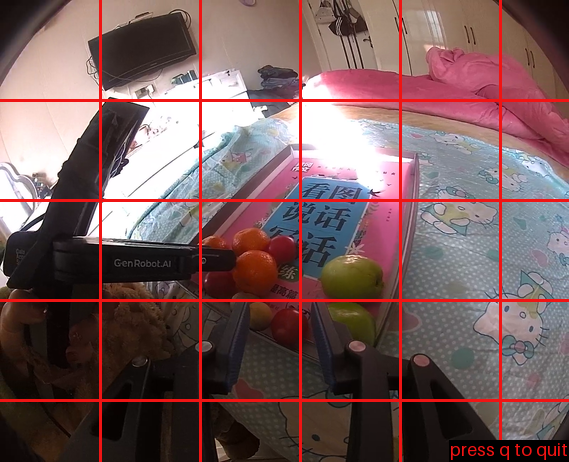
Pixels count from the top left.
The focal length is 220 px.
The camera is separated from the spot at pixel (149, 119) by 98 cm.
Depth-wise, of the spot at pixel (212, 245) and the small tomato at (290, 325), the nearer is the small tomato at (290, 325).
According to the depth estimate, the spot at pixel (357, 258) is 16 cm from the camera.
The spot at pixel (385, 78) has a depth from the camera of 56 cm.
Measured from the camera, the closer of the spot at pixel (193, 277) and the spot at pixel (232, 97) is the spot at pixel (193, 277).
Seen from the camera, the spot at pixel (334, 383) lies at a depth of 6 cm.
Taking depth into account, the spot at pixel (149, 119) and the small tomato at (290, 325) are 144 cm apart.
